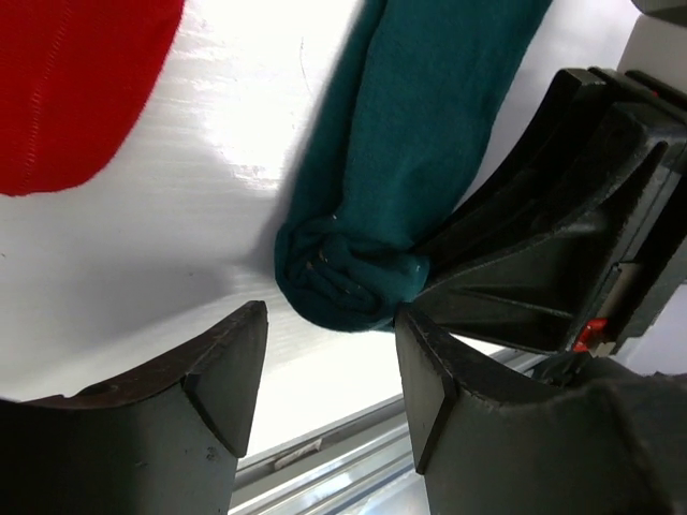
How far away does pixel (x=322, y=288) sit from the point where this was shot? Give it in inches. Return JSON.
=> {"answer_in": 6.4}
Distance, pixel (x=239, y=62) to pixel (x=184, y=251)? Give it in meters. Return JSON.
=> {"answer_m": 0.061}
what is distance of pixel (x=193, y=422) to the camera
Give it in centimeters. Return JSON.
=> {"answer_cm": 8.1}
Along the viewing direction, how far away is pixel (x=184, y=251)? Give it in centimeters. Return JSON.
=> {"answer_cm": 13.8}
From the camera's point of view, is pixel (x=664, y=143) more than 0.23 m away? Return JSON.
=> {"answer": false}
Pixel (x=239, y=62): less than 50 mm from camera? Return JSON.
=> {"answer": false}
